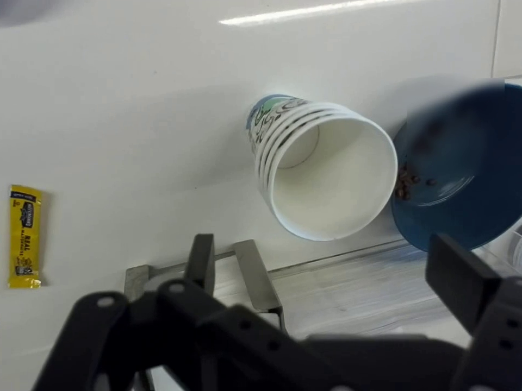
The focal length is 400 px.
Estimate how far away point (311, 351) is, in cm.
8.2
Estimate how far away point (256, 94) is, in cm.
36.5
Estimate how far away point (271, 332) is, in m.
0.09
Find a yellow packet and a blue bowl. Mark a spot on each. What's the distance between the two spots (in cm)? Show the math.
Yellow packet: pixel (25, 237), depth ~ 37.0 cm
Blue bowl: pixel (509, 185), depth ~ 42.4 cm
Gap across the image ~ 48.6 cm
Depth gap = 42.4 - 37.0 = 5.4 cm
Distance = sqrt(gap across the image**2 + depth gap**2) = sqrt(48.6**2 + 5.4**2) = 48.9 cm
